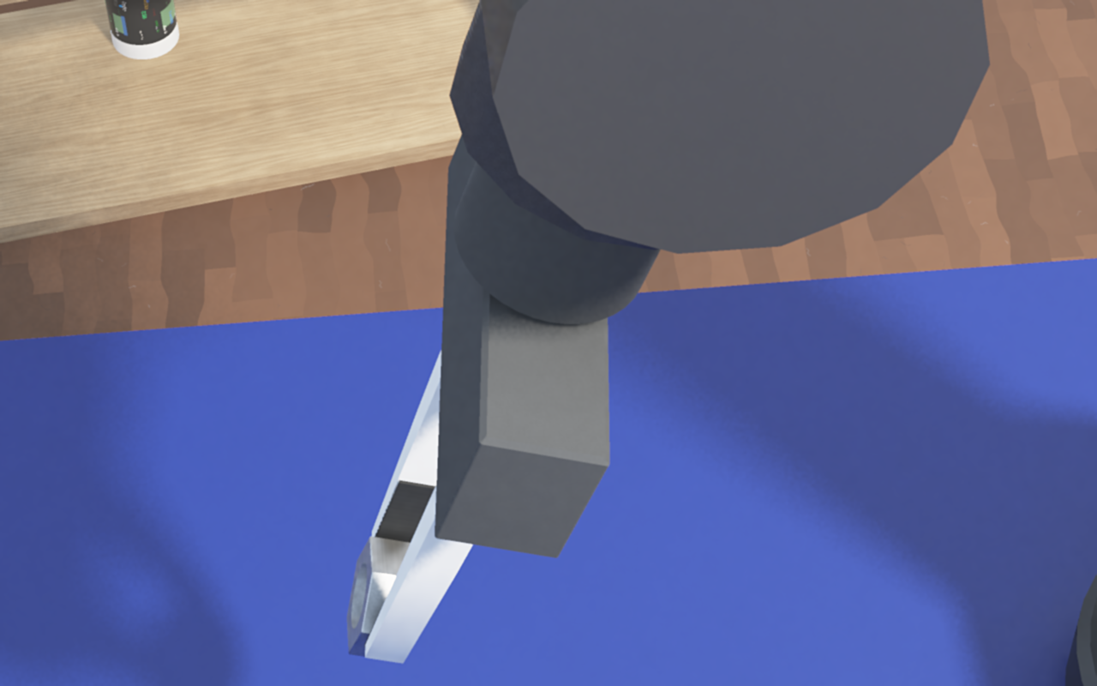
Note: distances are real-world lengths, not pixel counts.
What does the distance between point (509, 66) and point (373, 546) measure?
29.3 centimetres

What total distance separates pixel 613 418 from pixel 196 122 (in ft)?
3.455

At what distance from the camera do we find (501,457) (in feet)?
1.940

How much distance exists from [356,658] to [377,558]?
0.141 meters

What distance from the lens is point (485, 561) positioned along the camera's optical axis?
910 mm

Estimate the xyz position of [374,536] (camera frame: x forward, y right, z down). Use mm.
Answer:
(766, -54, 60)

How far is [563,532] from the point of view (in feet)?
2.025

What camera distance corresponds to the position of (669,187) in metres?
0.521

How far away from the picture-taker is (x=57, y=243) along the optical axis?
187.8cm

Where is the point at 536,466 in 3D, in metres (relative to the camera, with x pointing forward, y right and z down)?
(0.594, -0.003, 0.030)

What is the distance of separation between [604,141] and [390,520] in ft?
0.896

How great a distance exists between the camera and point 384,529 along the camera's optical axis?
76.1 centimetres

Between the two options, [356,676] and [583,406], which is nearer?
[583,406]

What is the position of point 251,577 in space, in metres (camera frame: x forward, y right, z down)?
(0.906, -0.109, 0.086)

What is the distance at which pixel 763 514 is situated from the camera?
924 millimetres

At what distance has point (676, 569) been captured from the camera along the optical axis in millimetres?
907

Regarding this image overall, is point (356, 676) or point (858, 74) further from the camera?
point (356, 676)

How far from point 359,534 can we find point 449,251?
0.270m

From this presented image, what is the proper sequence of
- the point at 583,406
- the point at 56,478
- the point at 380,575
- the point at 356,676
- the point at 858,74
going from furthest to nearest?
the point at 56,478, the point at 356,676, the point at 380,575, the point at 583,406, the point at 858,74

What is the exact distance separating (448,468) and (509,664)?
276mm

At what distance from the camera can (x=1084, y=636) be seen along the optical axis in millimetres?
846

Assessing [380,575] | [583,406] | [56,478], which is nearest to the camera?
[583,406]
